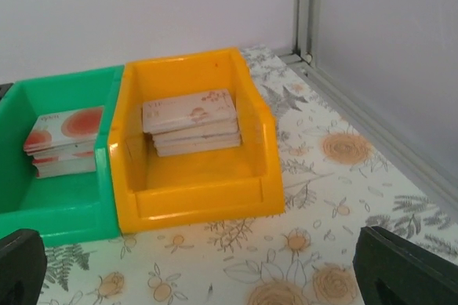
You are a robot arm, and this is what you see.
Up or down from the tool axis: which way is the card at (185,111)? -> down
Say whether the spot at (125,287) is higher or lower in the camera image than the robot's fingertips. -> lower
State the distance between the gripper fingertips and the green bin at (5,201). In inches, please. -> 10.2
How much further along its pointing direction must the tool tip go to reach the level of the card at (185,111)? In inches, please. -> 9.6
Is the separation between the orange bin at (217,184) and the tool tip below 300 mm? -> yes
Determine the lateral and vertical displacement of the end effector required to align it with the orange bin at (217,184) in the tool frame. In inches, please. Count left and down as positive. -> (-0.4, 2.7)
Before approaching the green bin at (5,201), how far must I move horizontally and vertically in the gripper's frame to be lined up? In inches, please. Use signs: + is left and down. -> (6.7, 4.4)
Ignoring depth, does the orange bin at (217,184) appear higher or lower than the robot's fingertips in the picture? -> higher
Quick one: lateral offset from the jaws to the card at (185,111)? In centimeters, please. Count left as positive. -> 1.8
